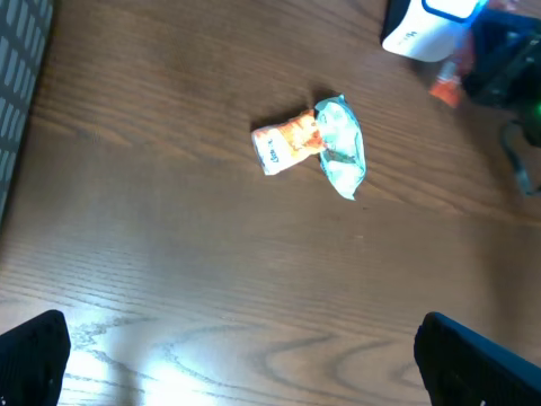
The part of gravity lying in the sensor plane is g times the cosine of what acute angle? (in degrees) 73
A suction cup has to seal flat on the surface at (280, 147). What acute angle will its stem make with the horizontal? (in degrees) 79
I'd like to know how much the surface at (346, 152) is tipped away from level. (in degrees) 36
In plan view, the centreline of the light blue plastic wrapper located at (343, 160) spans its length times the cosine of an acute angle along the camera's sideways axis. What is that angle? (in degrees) 74
